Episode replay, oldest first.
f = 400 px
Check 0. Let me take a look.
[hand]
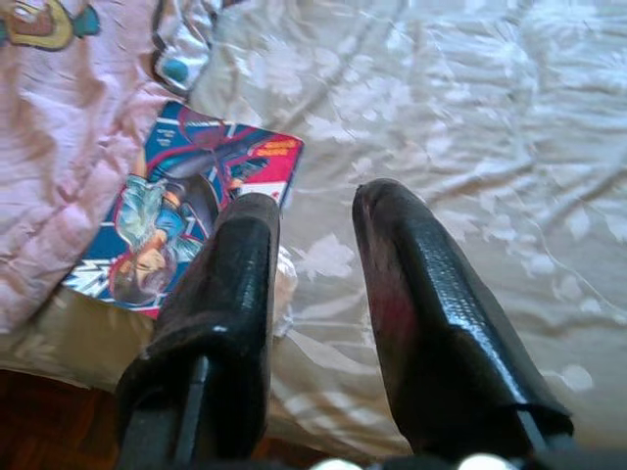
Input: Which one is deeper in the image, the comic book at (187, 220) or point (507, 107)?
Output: point (507, 107)
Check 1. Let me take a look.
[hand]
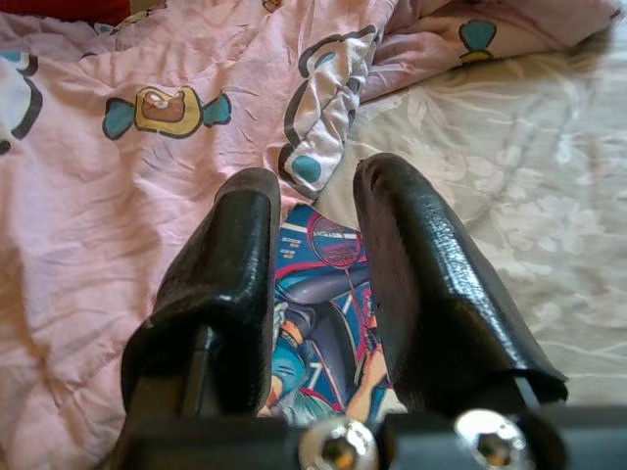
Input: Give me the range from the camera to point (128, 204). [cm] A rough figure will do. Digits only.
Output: 34
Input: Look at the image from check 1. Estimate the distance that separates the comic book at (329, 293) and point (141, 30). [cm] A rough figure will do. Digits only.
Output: 48
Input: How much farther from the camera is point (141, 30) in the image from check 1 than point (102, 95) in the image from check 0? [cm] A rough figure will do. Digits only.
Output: 14
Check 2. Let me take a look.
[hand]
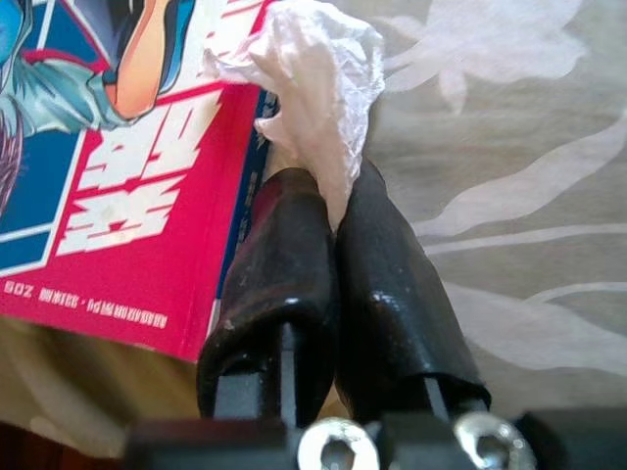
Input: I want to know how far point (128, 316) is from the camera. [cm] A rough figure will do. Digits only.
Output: 11
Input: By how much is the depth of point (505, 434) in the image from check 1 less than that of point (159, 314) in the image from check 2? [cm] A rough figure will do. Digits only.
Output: 5
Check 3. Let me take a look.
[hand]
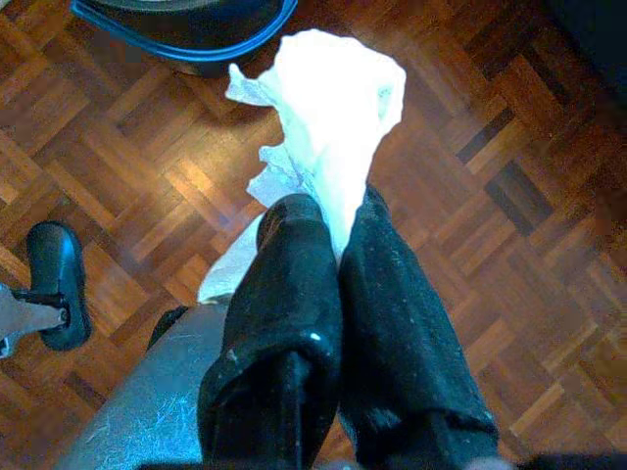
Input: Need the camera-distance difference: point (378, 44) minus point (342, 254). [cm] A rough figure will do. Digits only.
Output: 56
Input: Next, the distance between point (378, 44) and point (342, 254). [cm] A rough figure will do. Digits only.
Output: 65
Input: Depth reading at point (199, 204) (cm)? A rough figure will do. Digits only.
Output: 63
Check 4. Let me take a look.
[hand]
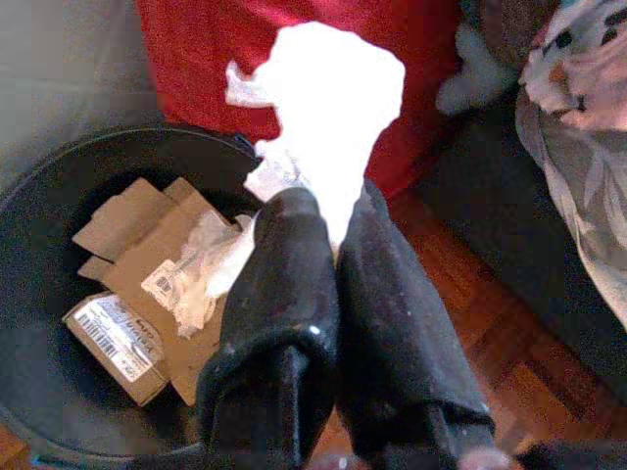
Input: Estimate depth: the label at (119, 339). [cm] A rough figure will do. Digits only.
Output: 41
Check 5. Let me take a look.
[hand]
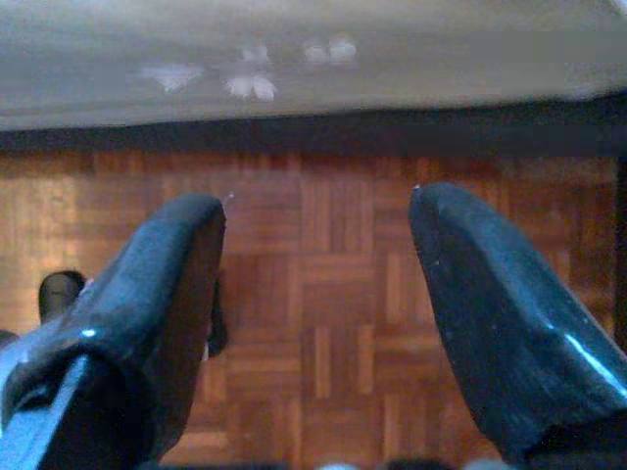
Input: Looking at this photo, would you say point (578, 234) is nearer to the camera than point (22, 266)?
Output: nope
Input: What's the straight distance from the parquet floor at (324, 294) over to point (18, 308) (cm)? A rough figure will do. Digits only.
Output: 51
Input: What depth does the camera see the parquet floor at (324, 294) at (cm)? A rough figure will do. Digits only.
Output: 69
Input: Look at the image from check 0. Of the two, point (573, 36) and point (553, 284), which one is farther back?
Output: point (573, 36)
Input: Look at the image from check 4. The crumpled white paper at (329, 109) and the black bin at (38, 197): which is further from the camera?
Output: black bin
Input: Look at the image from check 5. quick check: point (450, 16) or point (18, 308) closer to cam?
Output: point (450, 16)
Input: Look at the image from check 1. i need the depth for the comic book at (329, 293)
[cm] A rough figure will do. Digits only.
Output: 30
